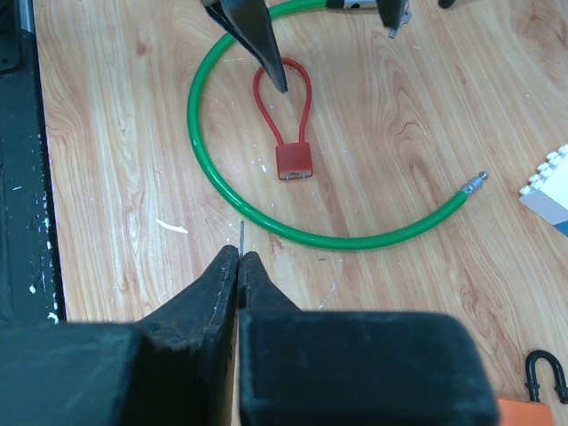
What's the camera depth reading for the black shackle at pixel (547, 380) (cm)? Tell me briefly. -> Roughly 34.1 cm.
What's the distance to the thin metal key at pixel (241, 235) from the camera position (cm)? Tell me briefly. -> 36.1 cm, roughly.
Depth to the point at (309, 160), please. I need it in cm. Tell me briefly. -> I'd say 36.5 cm.
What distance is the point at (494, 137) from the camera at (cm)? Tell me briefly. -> Around 40.2 cm.
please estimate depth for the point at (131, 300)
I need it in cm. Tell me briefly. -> 34.0 cm.
